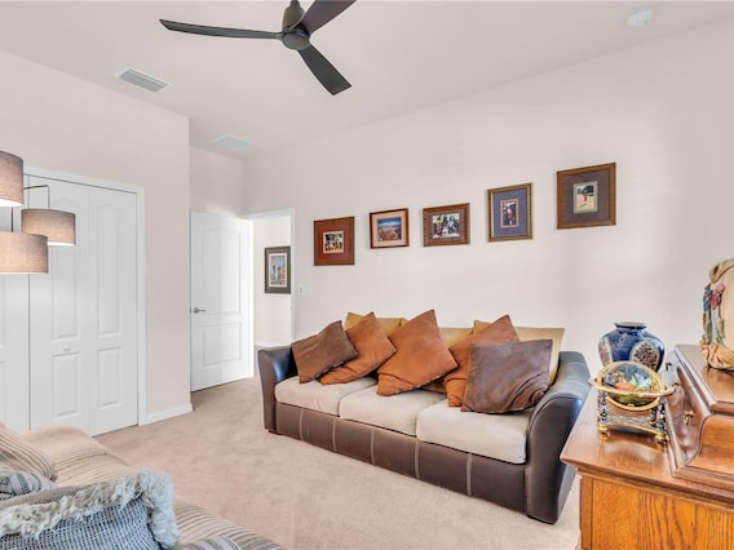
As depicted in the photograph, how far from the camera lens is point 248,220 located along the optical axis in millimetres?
5241

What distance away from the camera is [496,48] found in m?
2.83

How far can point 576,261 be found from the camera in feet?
9.94

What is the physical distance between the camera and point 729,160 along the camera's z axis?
252cm

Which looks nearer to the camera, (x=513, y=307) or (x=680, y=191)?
(x=680, y=191)

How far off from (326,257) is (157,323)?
5.95ft

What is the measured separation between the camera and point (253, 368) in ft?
17.8

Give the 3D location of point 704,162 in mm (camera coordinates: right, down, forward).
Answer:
(2192, -733, 2604)

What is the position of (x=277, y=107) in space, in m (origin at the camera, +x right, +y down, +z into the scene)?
(-0.85, -1.57, 3.72)

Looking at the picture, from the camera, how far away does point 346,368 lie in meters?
3.11

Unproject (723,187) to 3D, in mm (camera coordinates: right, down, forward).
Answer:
(2257, -553, 2546)

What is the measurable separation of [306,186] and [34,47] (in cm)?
258

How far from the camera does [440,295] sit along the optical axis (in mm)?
3685

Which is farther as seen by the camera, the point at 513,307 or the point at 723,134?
the point at 513,307

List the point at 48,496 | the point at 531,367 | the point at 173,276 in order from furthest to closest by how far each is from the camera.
the point at 173,276 → the point at 531,367 → the point at 48,496

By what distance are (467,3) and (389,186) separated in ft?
6.09

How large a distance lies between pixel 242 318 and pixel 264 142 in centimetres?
220

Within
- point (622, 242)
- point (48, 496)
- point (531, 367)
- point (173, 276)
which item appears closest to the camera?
point (48, 496)

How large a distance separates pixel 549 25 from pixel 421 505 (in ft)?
9.98

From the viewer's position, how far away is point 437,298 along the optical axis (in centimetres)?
370

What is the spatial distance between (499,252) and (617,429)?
2.41 metres

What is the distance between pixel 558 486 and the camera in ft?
6.55

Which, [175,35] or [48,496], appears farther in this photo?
[175,35]
